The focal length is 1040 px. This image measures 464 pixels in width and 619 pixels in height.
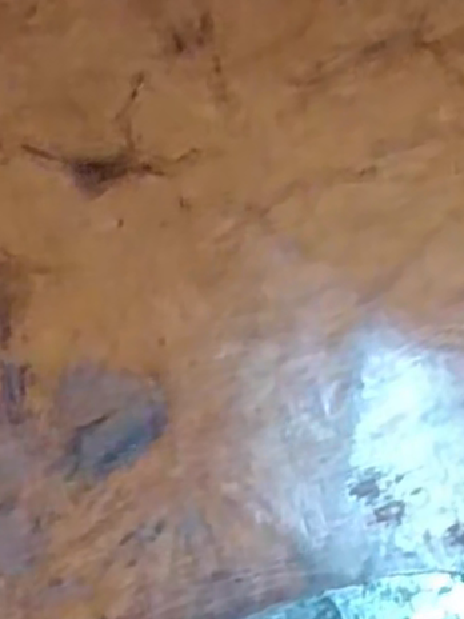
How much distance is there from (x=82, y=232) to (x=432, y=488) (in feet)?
0.684

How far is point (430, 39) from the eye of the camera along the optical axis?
0.551 metres

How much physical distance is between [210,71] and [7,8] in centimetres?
11.9

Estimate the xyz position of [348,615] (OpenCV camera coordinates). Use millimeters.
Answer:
(48, 126, 415)

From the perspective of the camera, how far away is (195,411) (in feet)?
1.513

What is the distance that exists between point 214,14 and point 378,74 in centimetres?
9.5

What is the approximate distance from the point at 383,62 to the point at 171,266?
0.159 meters

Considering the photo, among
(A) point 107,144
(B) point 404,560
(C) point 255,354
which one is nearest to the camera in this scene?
(B) point 404,560

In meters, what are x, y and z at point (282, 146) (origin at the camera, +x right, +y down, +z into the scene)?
(0.025, -0.080, 0.525)

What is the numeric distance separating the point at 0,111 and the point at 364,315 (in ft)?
0.707

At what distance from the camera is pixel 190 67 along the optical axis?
21.93 inches

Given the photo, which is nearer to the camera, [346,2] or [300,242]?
[300,242]

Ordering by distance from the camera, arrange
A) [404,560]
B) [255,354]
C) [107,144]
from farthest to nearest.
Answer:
[107,144] → [255,354] → [404,560]

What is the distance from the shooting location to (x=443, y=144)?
1.707ft

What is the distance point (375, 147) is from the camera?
1.715 feet

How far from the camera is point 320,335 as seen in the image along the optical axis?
0.476 metres

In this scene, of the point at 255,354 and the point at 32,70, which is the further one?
the point at 32,70

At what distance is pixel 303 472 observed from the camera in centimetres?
44.4

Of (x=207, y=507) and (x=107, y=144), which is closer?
(x=207, y=507)

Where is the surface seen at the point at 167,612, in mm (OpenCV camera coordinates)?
(-27, 125, 419)

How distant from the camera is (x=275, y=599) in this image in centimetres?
42.0

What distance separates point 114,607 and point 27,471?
0.239 feet

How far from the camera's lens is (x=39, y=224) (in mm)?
517
